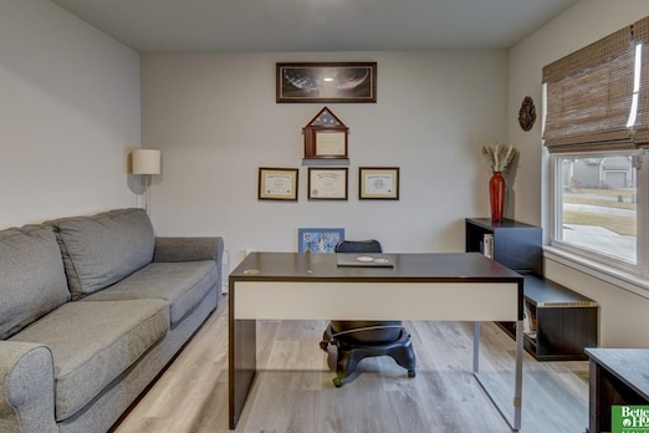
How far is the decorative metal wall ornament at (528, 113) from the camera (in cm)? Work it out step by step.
Edge pixels: (530, 96), (525, 131)
Actual size ≈ 32.6 cm
Size in pixels = √((530 - 525)² + (131 - 96)²) = 35 px
Focal length ≈ 350 px
Depth = focal length · actual size / size in pixels = 350 · 32.6 / 35 = 326.0 cm
